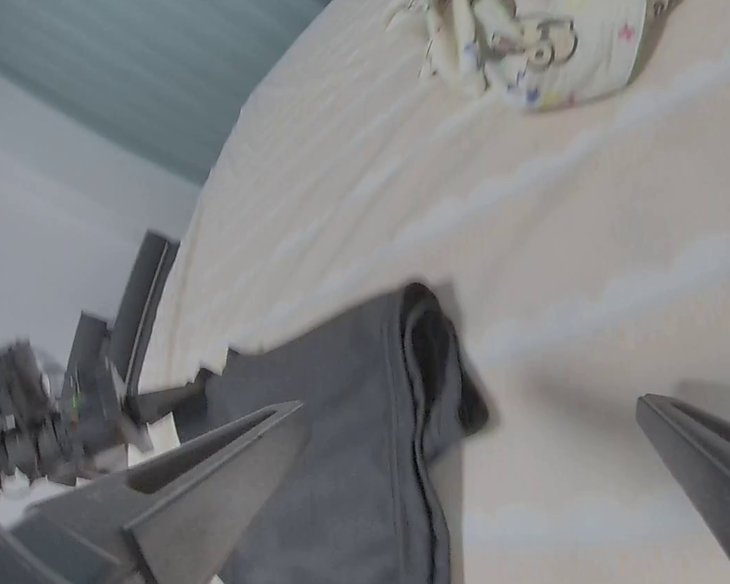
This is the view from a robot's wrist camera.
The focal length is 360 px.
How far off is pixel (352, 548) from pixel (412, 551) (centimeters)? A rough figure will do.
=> 4 cm
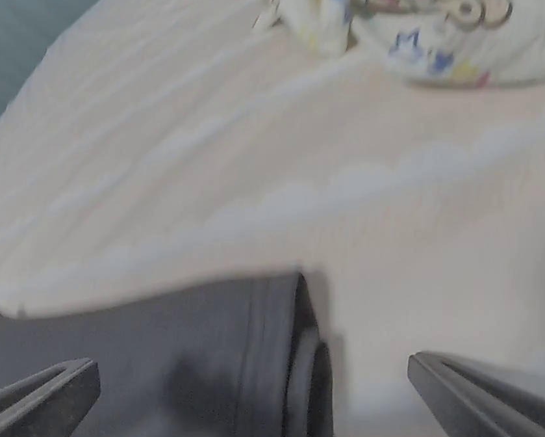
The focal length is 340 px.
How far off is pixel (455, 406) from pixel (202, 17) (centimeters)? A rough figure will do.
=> 36 cm
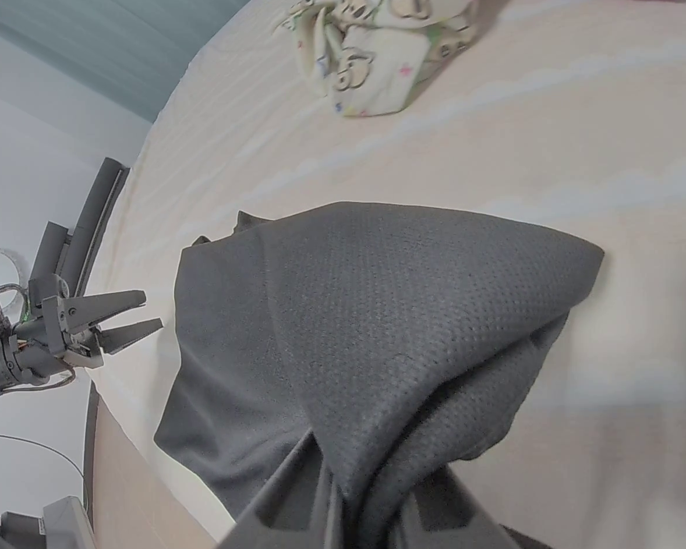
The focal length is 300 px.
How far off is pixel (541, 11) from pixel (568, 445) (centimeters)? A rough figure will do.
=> 25 cm
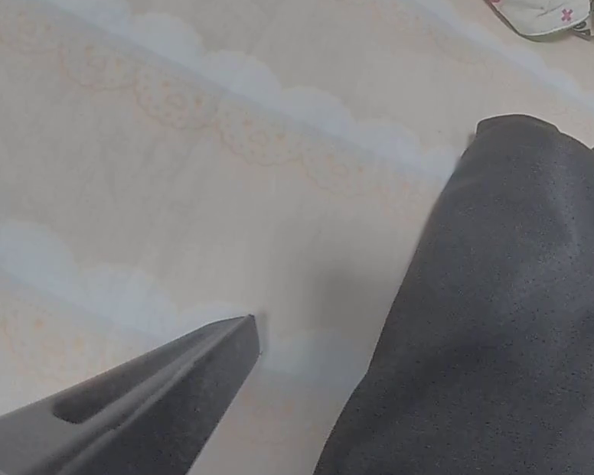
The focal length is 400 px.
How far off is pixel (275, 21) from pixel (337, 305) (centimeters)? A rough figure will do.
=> 10 cm
